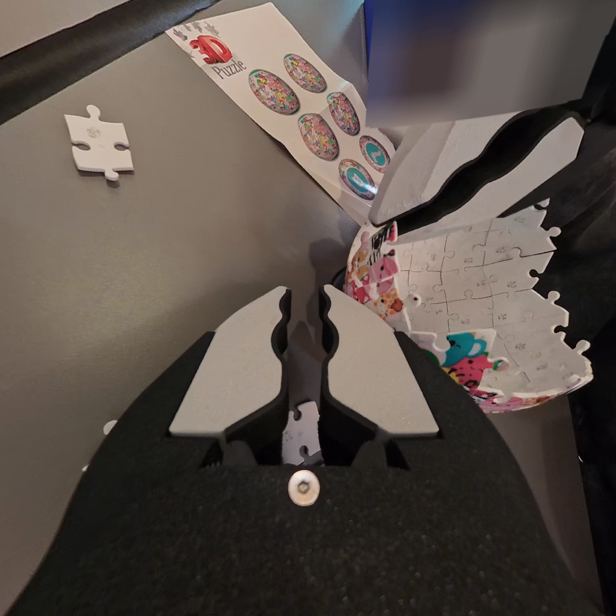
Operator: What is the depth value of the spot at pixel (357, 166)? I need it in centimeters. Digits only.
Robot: 25.1
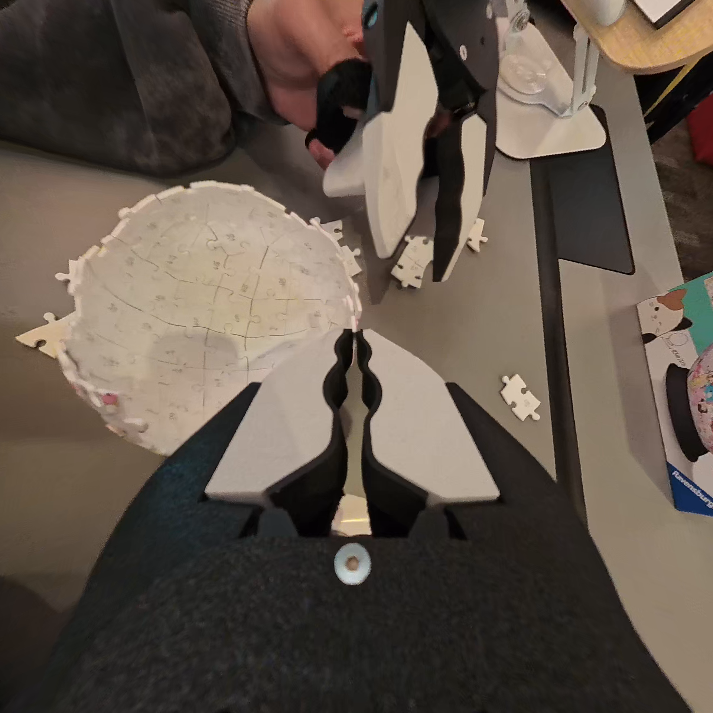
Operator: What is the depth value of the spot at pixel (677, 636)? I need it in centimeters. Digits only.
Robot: 21.9
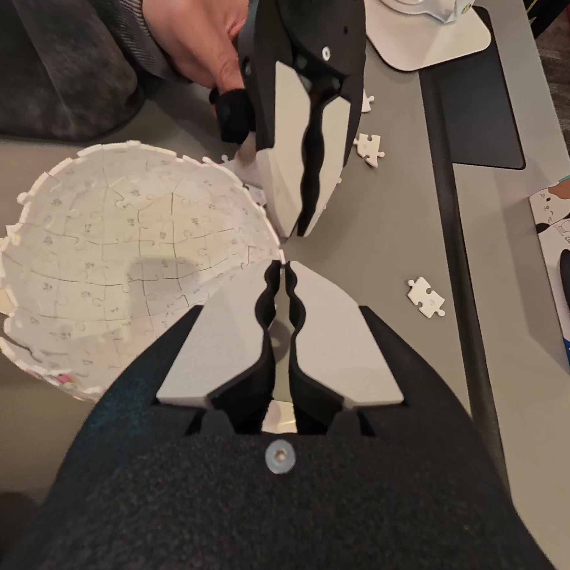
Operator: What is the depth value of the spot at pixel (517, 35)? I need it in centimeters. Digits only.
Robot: 33.9
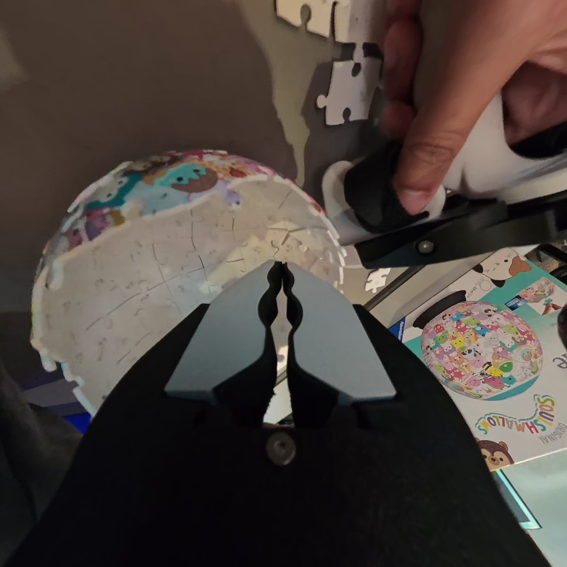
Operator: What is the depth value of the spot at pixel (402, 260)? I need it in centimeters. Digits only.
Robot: 11.2
